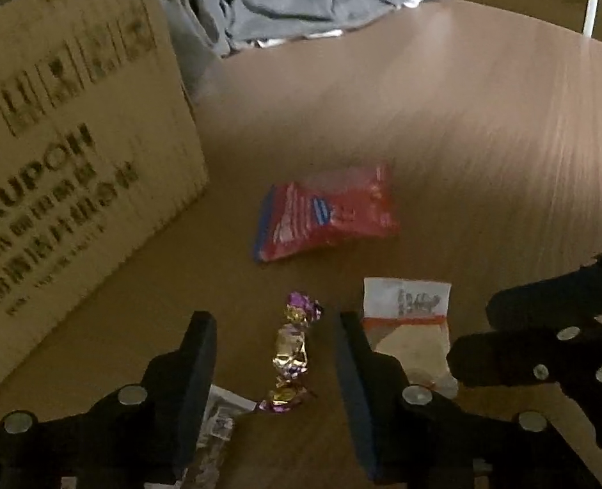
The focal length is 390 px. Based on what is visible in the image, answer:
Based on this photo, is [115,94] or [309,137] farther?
[309,137]

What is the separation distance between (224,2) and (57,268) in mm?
327

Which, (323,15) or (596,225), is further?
(323,15)

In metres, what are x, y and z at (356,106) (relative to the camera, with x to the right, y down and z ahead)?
(0.046, -0.111, 0.305)

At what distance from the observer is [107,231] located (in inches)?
7.58

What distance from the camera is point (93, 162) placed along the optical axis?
0.543 ft

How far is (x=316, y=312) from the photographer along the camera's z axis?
0.175m

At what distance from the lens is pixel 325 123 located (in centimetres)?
29.3

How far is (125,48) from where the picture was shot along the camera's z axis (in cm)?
15.0

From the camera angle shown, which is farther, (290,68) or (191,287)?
(290,68)

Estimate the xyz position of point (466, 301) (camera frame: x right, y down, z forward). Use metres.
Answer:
(0.082, 0.029, 0.183)

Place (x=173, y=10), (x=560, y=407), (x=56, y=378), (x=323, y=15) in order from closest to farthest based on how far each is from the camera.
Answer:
1. (x=560, y=407)
2. (x=56, y=378)
3. (x=173, y=10)
4. (x=323, y=15)

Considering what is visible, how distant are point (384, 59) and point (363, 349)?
13.56 inches

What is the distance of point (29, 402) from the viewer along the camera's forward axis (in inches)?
6.32

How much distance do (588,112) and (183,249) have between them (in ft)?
1.213

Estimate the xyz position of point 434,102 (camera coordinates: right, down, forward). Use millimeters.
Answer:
(113, -117, 302)

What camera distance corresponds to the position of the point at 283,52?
391 mm

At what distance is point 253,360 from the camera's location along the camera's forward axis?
17.5 centimetres

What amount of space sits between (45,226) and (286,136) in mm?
183

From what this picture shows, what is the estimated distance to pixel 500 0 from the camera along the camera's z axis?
45.9cm

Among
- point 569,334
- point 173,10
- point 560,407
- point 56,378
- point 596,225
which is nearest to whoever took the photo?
point 569,334

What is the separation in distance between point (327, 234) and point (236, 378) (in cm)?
8.2
